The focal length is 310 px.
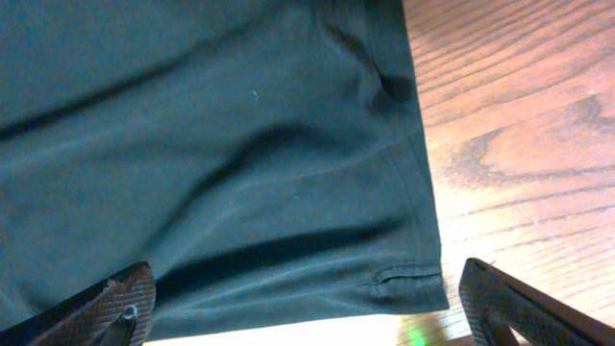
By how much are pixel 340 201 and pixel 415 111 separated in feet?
0.26

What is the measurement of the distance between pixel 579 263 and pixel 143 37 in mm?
340

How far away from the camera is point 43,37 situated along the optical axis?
195 millimetres

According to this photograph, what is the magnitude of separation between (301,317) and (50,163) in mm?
223

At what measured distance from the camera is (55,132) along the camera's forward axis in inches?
8.49

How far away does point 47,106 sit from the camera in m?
0.21

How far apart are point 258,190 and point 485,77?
6.40 inches

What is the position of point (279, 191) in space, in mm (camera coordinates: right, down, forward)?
(-18, 14, 221)

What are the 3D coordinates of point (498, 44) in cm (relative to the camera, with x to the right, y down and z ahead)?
(11.4, -7.5, 18.2)

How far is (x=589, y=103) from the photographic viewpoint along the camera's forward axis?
0.623ft

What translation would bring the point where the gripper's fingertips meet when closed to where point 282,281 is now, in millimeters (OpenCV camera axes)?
(-17, 50, 147)

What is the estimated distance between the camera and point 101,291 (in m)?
0.07

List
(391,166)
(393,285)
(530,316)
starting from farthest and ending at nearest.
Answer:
(393,285), (391,166), (530,316)

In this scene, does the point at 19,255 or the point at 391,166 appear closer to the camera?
the point at 391,166

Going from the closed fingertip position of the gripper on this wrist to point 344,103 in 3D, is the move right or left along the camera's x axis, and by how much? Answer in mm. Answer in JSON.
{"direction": "right", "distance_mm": 25}

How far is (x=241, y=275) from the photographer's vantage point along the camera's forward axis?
238mm

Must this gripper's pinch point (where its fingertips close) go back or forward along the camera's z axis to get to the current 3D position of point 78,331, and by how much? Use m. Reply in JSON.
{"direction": "back", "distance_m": 0.029}

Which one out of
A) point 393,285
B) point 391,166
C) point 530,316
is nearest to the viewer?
point 530,316

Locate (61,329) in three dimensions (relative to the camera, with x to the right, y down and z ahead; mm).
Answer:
(-49, 31, 62)

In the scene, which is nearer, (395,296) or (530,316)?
(530,316)

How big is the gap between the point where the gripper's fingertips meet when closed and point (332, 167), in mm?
125

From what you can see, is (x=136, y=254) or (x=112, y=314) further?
(x=136, y=254)

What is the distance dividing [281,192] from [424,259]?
11.8cm

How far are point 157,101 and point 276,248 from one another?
0.13 metres

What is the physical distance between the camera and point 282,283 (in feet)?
0.79

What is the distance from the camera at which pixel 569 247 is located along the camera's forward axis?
223mm

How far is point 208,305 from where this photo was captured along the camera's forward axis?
253 mm
